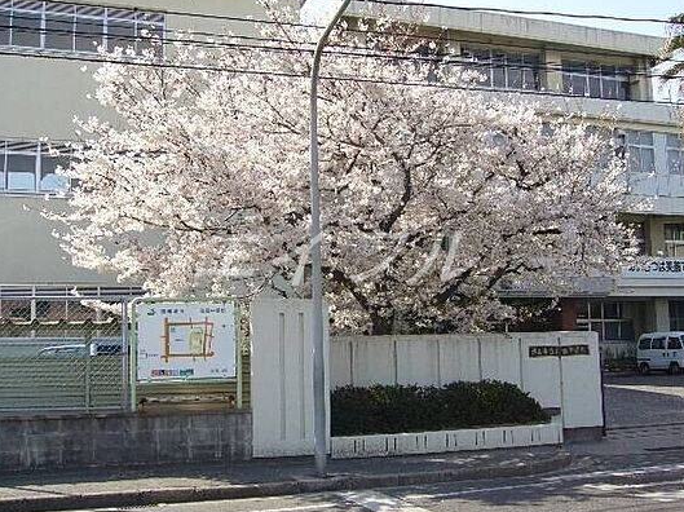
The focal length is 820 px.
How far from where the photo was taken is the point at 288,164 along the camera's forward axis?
1400 centimetres

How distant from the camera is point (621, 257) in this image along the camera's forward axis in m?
16.6

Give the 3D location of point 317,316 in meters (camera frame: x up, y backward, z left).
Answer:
(-0.88, -11.96, 0.36)

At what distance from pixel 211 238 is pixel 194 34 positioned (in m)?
7.45

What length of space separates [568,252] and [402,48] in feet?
16.9

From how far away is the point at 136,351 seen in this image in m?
12.6

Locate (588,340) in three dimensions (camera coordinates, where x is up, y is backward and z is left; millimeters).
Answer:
(-1634, -15864, -4764)

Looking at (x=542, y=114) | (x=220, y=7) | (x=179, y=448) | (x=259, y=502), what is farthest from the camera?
(x=220, y=7)

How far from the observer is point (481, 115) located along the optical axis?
15020mm

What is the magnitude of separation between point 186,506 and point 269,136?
269 inches

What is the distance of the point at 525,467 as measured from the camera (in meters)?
12.1

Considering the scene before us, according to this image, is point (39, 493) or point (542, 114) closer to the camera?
point (39, 493)

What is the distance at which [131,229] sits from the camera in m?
15.0

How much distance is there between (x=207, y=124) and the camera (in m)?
14.8

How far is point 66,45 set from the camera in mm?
22244

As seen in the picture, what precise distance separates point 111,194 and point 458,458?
25.2 feet

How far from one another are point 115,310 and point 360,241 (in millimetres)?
4720

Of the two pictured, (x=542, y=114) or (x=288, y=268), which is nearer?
(x=288, y=268)

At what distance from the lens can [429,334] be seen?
15.6 m

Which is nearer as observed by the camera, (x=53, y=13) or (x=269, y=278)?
(x=269, y=278)

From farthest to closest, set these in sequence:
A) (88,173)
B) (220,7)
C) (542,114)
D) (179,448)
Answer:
(220,7), (542,114), (88,173), (179,448)

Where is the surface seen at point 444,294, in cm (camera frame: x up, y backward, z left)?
(-73, -1567, -195)

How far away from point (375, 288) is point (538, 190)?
3.52m
